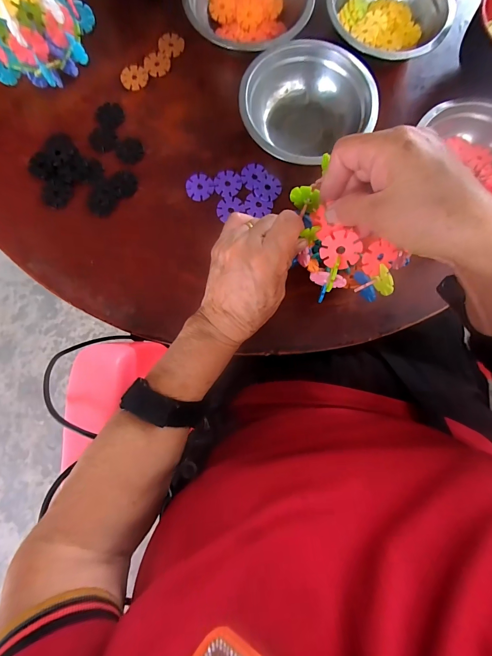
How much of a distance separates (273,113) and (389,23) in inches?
7.17

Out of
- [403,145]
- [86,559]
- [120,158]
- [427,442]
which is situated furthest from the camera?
[120,158]

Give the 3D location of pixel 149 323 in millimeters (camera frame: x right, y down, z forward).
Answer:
(-103, -4, 328)

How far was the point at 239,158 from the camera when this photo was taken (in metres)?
0.356

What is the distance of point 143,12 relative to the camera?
0.392 m

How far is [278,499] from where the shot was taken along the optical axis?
0.180m

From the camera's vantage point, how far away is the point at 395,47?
0.370 meters

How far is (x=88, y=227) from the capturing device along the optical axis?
13.36 inches

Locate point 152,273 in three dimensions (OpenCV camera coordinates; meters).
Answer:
(-0.102, -0.059, 0.333)

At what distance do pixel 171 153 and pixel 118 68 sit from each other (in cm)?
12.8

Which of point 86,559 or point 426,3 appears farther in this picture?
point 426,3

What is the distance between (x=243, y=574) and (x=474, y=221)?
0.219 metres

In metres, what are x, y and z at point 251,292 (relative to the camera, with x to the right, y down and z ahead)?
(0.004, -0.027, 0.240)

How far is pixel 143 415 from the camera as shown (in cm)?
24.0

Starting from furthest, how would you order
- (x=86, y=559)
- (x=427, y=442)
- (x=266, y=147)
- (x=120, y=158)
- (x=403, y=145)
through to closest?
(x=120, y=158) → (x=266, y=147) → (x=427, y=442) → (x=86, y=559) → (x=403, y=145)

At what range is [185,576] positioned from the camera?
151 mm

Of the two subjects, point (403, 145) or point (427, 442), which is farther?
point (427, 442)

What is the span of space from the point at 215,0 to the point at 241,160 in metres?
0.205

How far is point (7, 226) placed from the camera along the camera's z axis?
0.336m

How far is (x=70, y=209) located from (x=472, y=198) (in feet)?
1.204

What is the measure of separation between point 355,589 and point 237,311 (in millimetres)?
182

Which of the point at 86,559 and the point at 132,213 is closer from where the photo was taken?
the point at 86,559

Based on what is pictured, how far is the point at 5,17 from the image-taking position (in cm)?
27.3
